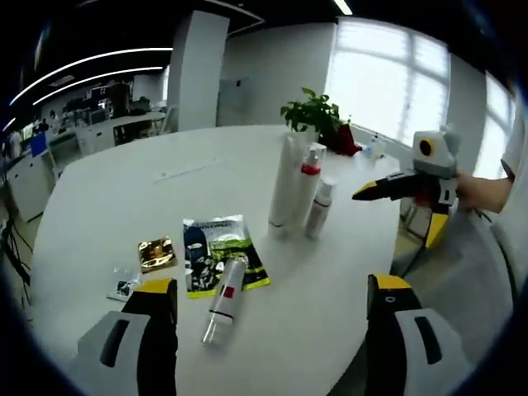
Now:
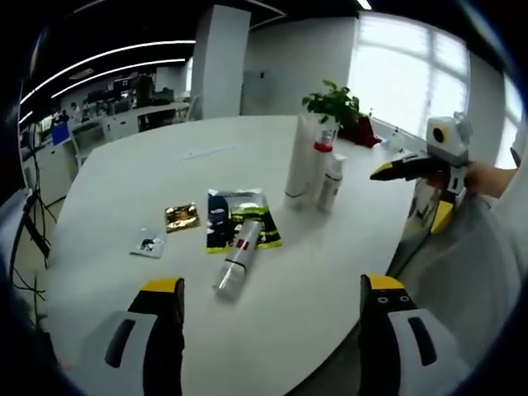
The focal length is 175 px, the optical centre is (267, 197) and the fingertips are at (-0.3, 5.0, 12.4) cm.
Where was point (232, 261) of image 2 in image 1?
[217, 312]
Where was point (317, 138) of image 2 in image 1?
[304, 159]
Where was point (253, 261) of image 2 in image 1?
[241, 306]
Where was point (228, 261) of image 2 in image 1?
[212, 312]
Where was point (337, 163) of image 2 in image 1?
[325, 188]
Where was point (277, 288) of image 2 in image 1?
[269, 333]
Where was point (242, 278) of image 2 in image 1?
[230, 328]
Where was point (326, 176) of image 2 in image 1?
[314, 202]
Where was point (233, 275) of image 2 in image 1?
[220, 327]
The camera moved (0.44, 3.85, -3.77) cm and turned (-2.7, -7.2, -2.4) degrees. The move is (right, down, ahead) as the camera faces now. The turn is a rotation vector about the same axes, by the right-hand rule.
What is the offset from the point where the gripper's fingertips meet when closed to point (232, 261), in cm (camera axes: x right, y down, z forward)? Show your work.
Same point in image 1: (217, 312)
Lens distortion: too large to triangulate
Depth by eye ≈ 20.6 cm
Right of the camera ≈ -4.5 cm
Down from the camera ≈ 8.0 cm
From the fingertips = (right, down, depth) - fingertips = (-4.5, 8.0, 20.6) - (-0.3, 5.0, 12.4) = (-4.2, 3.0, 8.2) cm
Is that point where the fingertips would close? no
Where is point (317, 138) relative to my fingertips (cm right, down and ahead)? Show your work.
Same point in image 1: (304, 159)
Lens distortion: too large to triangulate
Depth by eye ≈ 30.4 cm
Right of the camera ≈ 9.2 cm
Down from the camera ≈ -11.1 cm
From the fingertips = (right, down, depth) - fingertips = (9.2, -11.1, 30.4) - (-0.3, 5.0, 12.4) = (9.5, -16.1, 18.0) cm
Is that point where the fingertips would close? no
